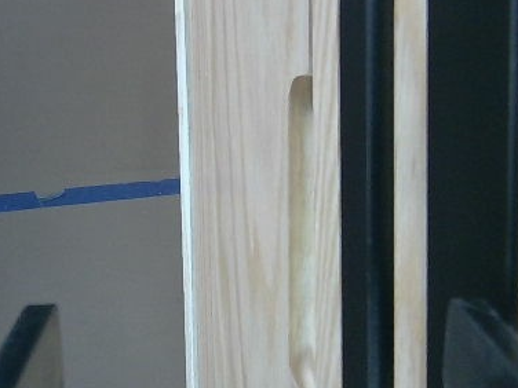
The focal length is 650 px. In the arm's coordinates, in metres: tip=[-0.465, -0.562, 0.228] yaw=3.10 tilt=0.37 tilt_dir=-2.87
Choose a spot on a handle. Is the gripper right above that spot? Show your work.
Handle: pixel (367, 252)
Spot straight below the gripper: (101, 201)
Gap right in the image ≈ 0.015 m
Gap up in the image ≈ 0.023 m, ignoring height (the point only appears below the landing spot because of the viewpoint)
Image right, in the arm's axes = (cos(yaw), sin(yaw)) = (cos(3.10), sin(3.10)) = (-0.999, 0.042)
Image up, in the arm's axes = (-sin(yaw), cos(yaw)) = (-0.042, -0.999)
Move = gap right × image right + gap up × image up = 0.015 × (-0.999, 0.042) + 0.023 × (-0.042, -0.999) = (-0.016, -0.022) m
Target = tip + move = (-0.465, -0.562) + (-0.016, -0.022) = (-0.481, -0.584) m
Distance to move = √((-0.016)² + (-0.022)²) = 0.027 m
Lined up (within 0.02 m)? 0.027 ≥ 0.02, so no
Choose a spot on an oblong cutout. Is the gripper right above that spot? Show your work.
Oblong cutout: pixel (301, 238)
Spot straight below the gripper: (101, 201)
Gap right in the image ≈ 0.053 m
Gap up in the image ≈ 0.002 m
Image right, in the arm's axes = (cos(yaw), sin(yaw)) = (cos(3.10), sin(3.10)) = (-0.999, 0.042)
Image up, in the arm's axes = (-sin(yaw), cos(yaw)) = (-0.042, -0.999)
Move = gap right × image right + gap up × image up = 0.053 × (-0.999, 0.042) + 0.002 × (-0.042, -0.999) = (-0.053, 0.000) m
Target = tip + move = (-0.465, -0.562) + (-0.053, 0.000) = (-0.518, -0.562) m
Distance to move = √((-0.053)² + 0.000²) = 0.053 m
Lined up (within 0.02 m)? 0.053 ≥ 0.02, so no
